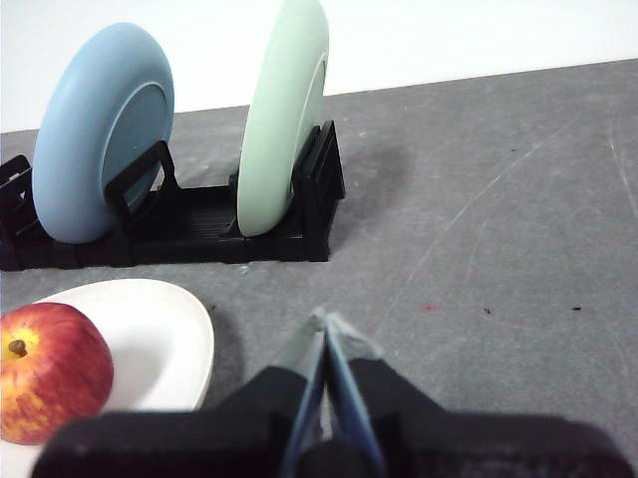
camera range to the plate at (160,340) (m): 0.309
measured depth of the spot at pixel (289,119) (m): 0.289
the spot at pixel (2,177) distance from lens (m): 0.473
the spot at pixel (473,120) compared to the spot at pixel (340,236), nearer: spot at pixel (340,236)
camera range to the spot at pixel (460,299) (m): 0.306
